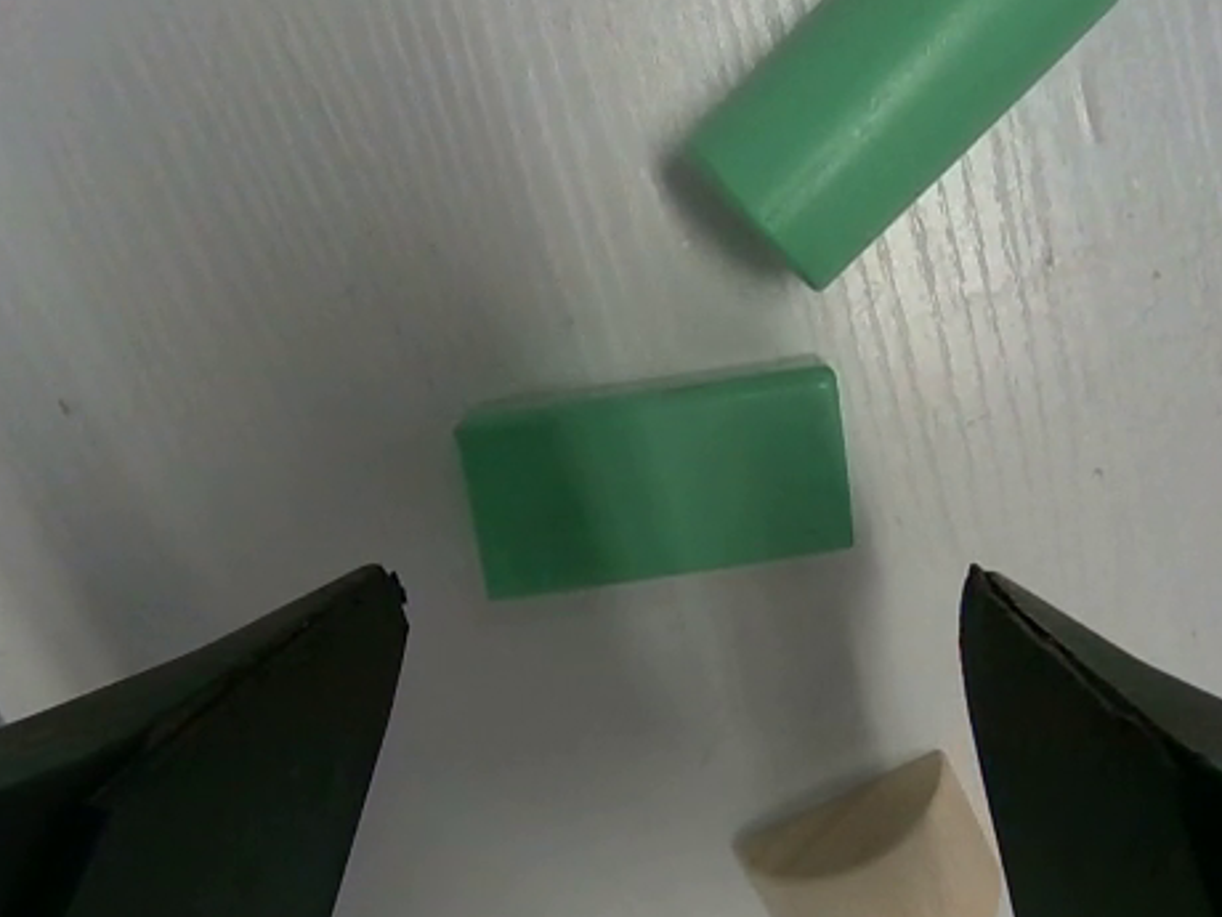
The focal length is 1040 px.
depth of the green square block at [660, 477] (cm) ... 17
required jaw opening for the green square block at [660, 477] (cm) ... 3
